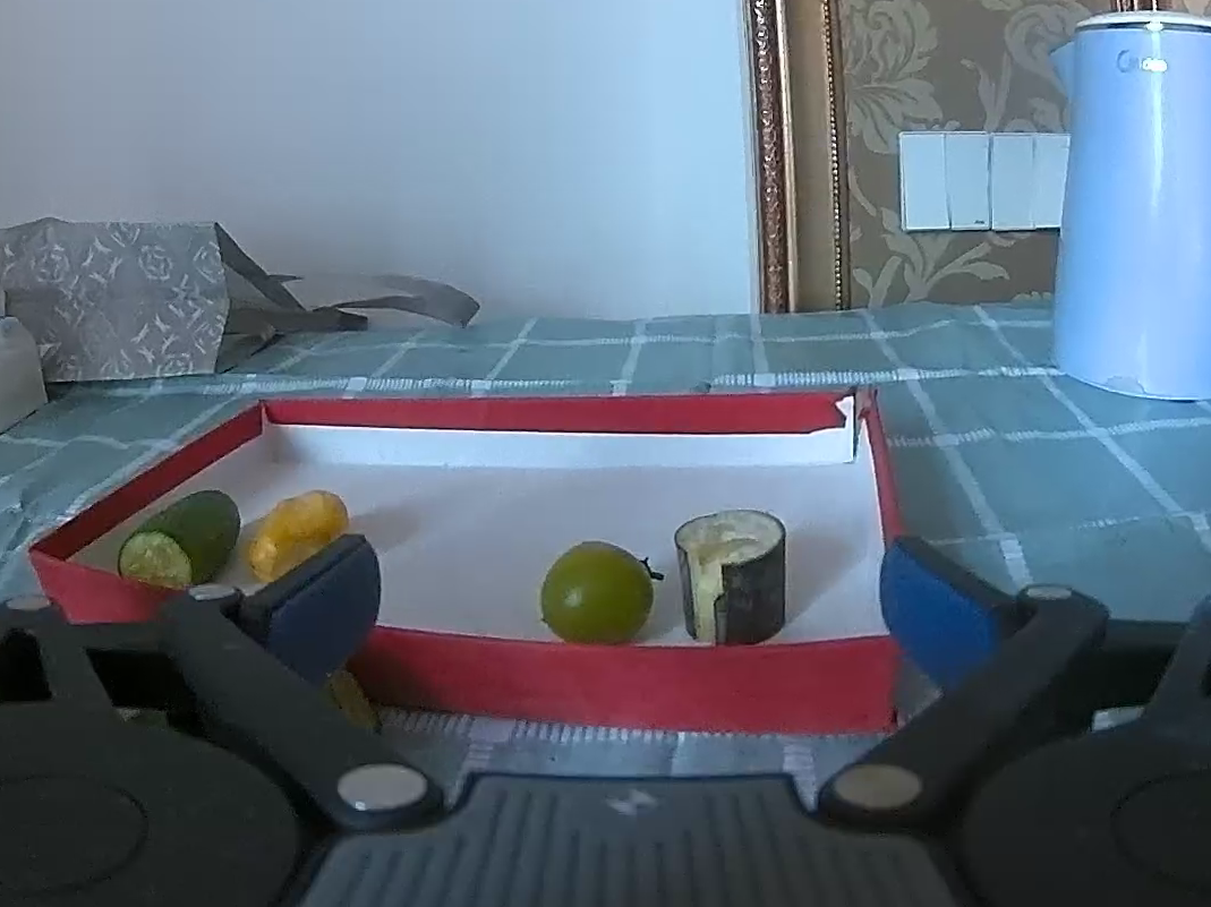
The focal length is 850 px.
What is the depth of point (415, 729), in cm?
22.9
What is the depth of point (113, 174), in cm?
88.9
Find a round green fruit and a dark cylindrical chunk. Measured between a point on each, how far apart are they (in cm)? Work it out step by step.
Round green fruit: pixel (595, 590), depth ≈ 25.4 cm
Dark cylindrical chunk: pixel (733, 554), depth ≈ 25.5 cm
Difference across the image ≈ 4.4 cm
Depth difference = 25.5 - 25.4 = 0.1 cm
Distance = √(difference across the image² + depth difference²) = √(4.4² + 0.1²) = 4.4 cm
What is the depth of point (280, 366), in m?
0.620
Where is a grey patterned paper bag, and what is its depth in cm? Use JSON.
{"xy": [122, 299], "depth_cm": 58.6}
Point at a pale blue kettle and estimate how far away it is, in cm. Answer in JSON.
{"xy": [1167, 273], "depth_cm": 43.3}
